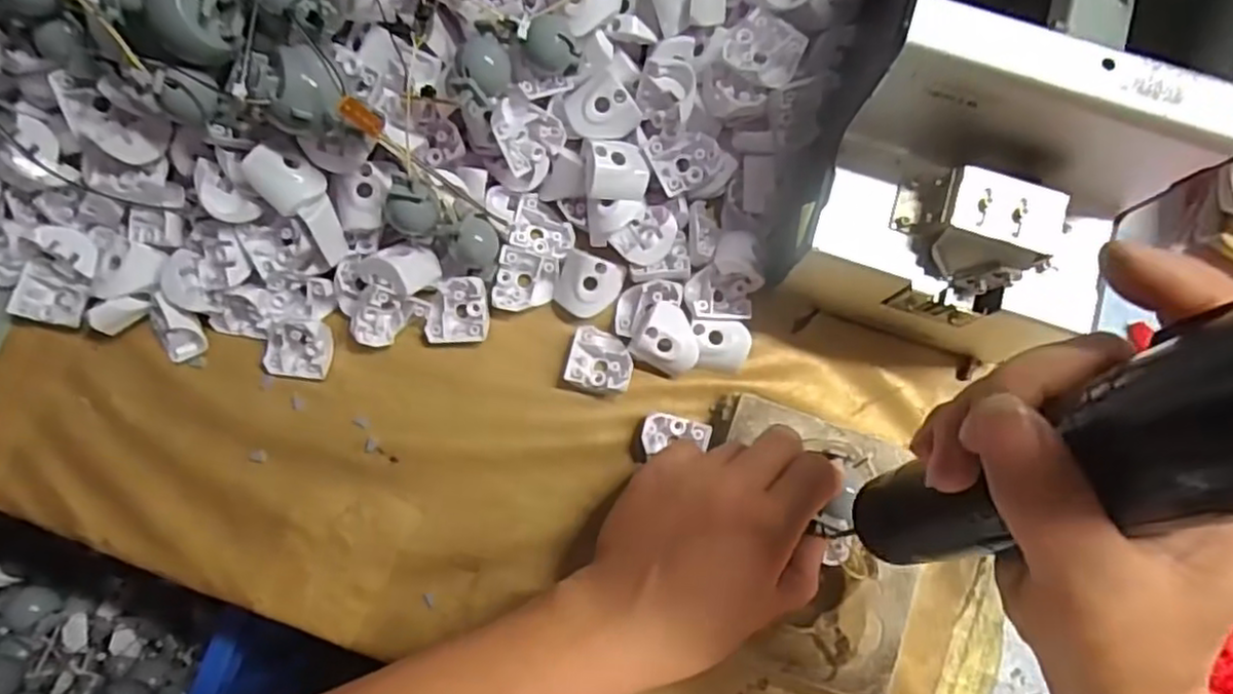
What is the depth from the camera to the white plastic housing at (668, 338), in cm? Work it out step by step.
Opposite edges: (636, 326), (699, 356)
Actual span parallel to the image plane ≈ 3.5 cm
Span in pixels = √((699 - 636)² + (356 - 326)²) = 70 px
Focal length ≈ 710 px
Depth = focal length · actual span / span in pixels = 710 · 3.5 / 70 = 35.5 cm
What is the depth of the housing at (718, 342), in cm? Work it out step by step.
Opposite edges: (696, 340), (752, 340)
Actual span parallel to the image plane ≈ 2.8 cm
Span in pixels = 752 - 696 = 56 px
Depth = focal length · actual span / span in pixels = 710 · 2.8 / 56 = 35.5 cm
